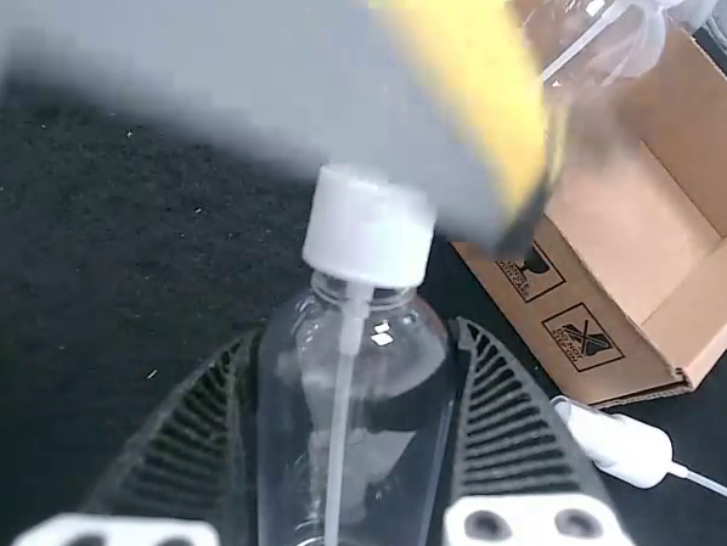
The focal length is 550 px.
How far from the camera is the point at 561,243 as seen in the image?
0.184 meters

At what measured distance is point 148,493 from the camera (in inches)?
3.27

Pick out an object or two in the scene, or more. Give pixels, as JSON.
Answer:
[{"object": "clear bottle", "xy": [350, 392]}]

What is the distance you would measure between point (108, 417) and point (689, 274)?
10.32 inches

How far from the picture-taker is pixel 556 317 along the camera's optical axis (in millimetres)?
200

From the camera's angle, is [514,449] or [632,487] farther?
[632,487]

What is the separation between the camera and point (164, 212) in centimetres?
19.2

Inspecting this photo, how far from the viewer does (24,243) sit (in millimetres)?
172

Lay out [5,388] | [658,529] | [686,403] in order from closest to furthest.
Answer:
[5,388] → [658,529] → [686,403]

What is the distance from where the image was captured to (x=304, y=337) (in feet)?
0.371

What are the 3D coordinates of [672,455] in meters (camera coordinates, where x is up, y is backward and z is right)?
(-0.074, -0.226, 0.126)

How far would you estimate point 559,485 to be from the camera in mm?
86

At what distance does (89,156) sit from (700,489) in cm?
26.7

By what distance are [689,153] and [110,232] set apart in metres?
0.275

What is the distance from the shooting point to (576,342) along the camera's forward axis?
0.650 feet

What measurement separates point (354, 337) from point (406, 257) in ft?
0.063

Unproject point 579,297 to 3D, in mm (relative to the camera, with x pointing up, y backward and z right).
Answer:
(-8, -188, 73)

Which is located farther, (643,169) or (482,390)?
(643,169)
